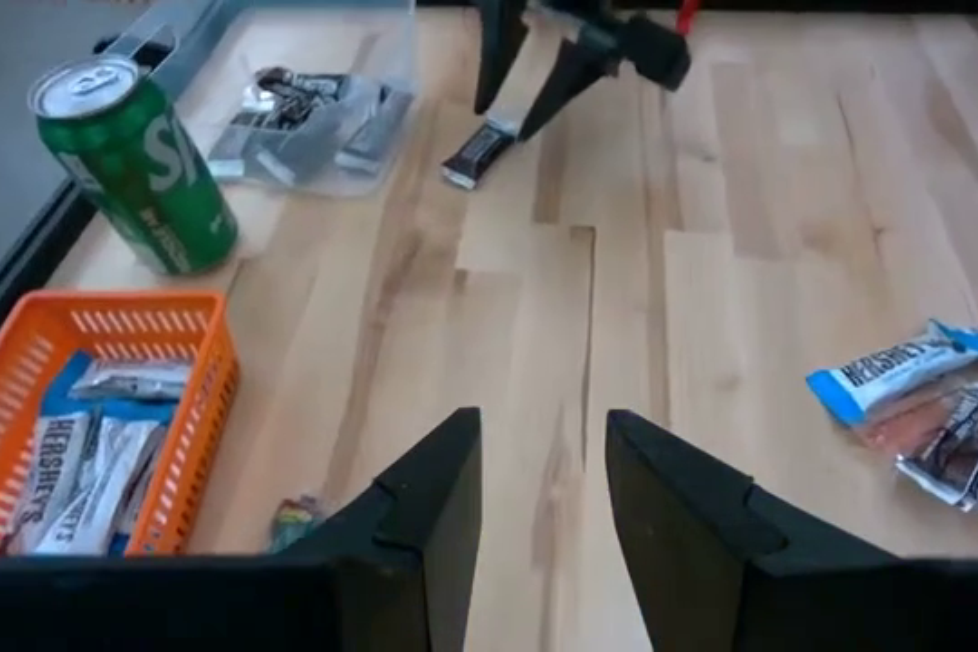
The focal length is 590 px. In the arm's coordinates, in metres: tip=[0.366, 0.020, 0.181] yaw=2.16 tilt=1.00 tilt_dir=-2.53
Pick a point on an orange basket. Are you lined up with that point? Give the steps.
Orange basket: at (122, 325)
Where the gripper would land if it went straight down: (538, 631)
Offset right in the image ≈ -0.218 m
Offset up in the image ≈ 0.143 m
Image right, in the arm's axes = (cos(yaw), sin(yaw)) = (cos(2.16), sin(2.16)) = (-0.556, 0.831)
Image up, in the arm's axes = (-sin(yaw), cos(yaw)) = (-0.831, -0.556)
Move = offset right × image right + offset up × image up = -0.218 × (-0.556, 0.831) + 0.143 × (-0.831, -0.556) = (0.002, -0.261) m
Goal = tip + move = (0.366, 0.020) + (0.002, -0.261) = (0.368, -0.241) m
Length of the move = √(0.002² + (-0.261)²) = 0.261 m
Lined up (within 0.02 m)? 0.261 ≥ 0.02, so no
